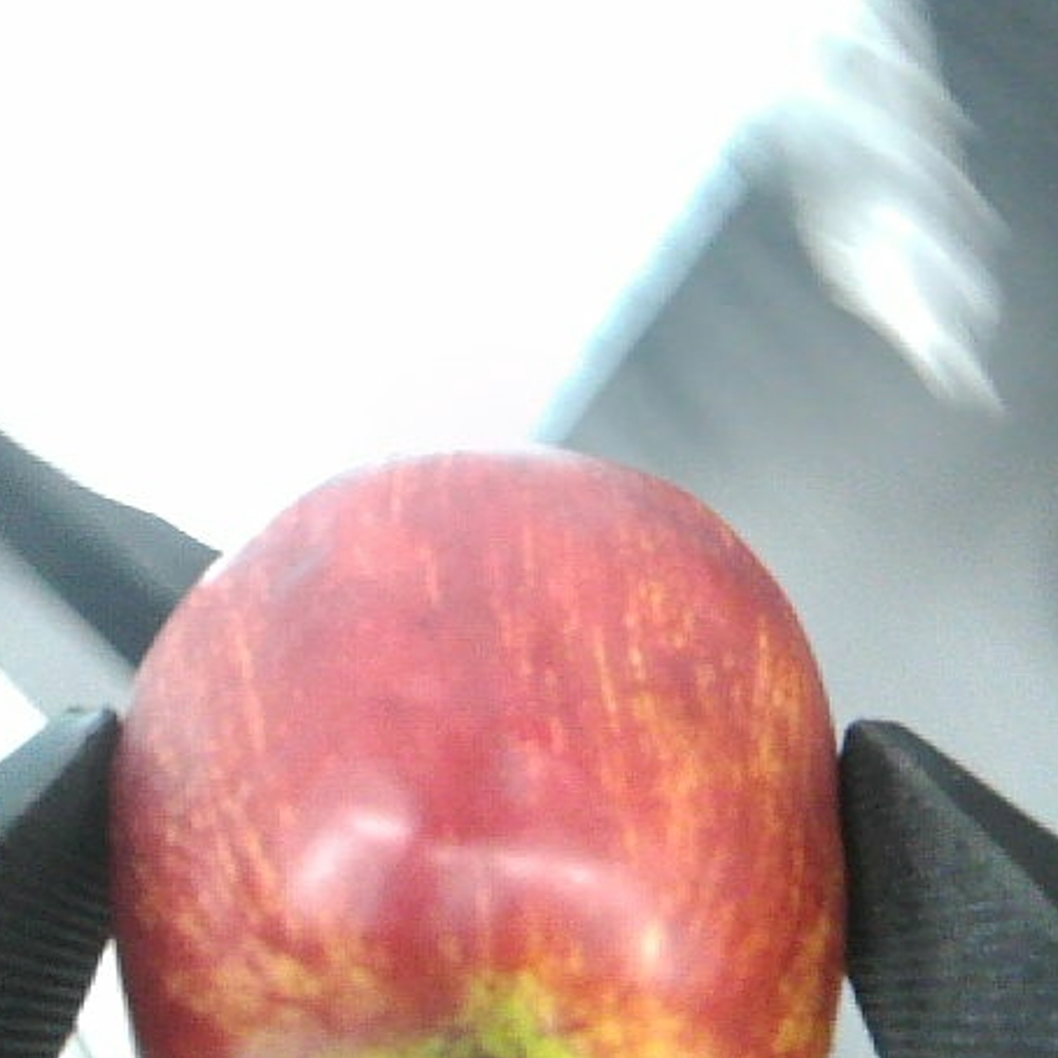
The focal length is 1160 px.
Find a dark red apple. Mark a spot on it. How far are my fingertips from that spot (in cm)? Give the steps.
Where the fingertips would meet: at (495, 798), depth ≈ 12.0 cm
Dark red apple: at (476, 828), depth ≈ 9.3 cm
Forward = object depth - fingertip depth = 9.3 - 12.0 = -2.7 cm
Right of the fingertips ≈ -0.2 cm
Down from the fingertips ≈ -0.4 cm
Straight-line distance = sqrt(forward^2 + right^2 + down^2) = sqrt((-2.7)^2 + (-0.2)^2 + (-0.4)^2) = 2.7 cm
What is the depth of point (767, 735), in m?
0.11
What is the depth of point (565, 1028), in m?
0.09
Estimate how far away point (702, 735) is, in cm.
10.2
